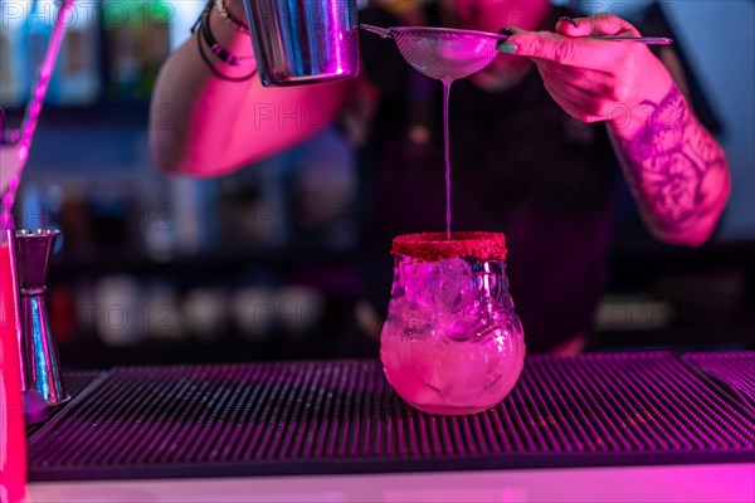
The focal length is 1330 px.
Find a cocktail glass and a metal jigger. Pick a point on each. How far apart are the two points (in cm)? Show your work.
Cocktail glass: pixel (452, 323), depth ≈ 77.2 cm
Metal jigger: pixel (35, 322), depth ≈ 83.7 cm
Offset in the image plane ≈ 25.9 cm
Depth offset = 83.7 - 77.2 = 6.5 cm
Distance = sqrt(offset in the image plane^2 + depth offset^2) = sqrt(25.9^2 + 6.5^2) = 26.7 cm
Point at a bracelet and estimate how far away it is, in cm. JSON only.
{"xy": [220, 48], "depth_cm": 98.7}
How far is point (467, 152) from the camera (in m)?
1.271
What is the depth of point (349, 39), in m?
0.786
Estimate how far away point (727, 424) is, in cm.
77.1
